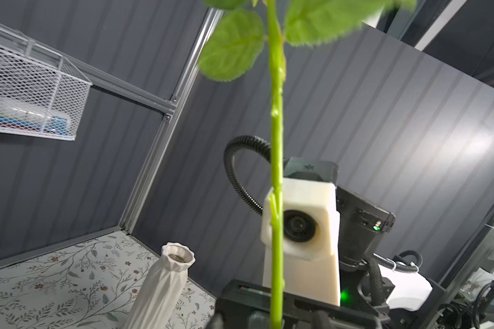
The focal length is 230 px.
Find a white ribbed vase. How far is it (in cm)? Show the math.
Location: (161, 288)
Edge pixels: (138, 293), (173, 309)
Size in pixels = √((173 - 138)² + (309 - 293)²) = 38 px
Real size ≈ 7.8 cm
Depth = focal length · real size / size in pixels = 230 · 7.8 / 38 = 47.2 cm
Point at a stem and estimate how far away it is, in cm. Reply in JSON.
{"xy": [276, 309], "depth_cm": 9.8}
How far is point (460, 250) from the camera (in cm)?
67.5
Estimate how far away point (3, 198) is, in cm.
49.4
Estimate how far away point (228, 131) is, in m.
0.79
